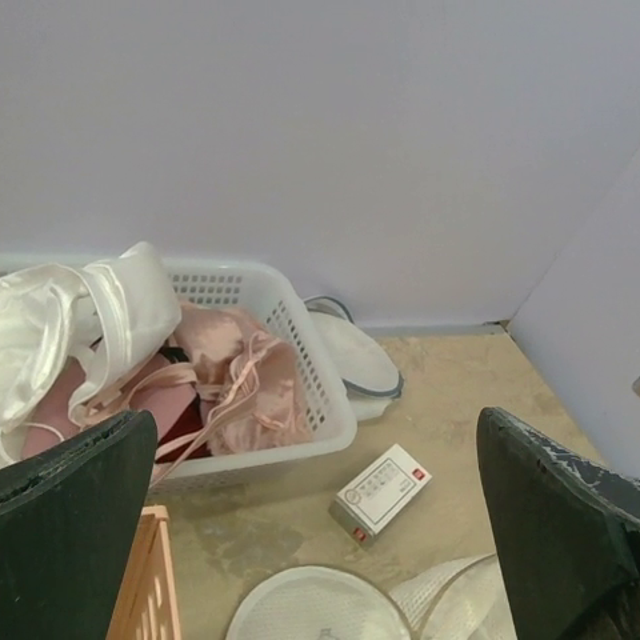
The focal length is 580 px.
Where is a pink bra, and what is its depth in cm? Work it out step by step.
Pixel: (238, 372)
Edges: (28, 431), (295, 358)
Apparent span = √((295 − 28)² + (431 − 358)²) = 277 px
True span ≈ 25.2 cm
Depth = focal length × true span ÷ apparent span = 580 × 25.2 ÷ 277 = 52.8 cm
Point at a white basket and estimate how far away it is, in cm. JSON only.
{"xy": [215, 283], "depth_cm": 65.8}
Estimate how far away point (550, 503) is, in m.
0.098
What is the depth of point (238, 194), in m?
0.601
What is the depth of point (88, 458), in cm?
10.8
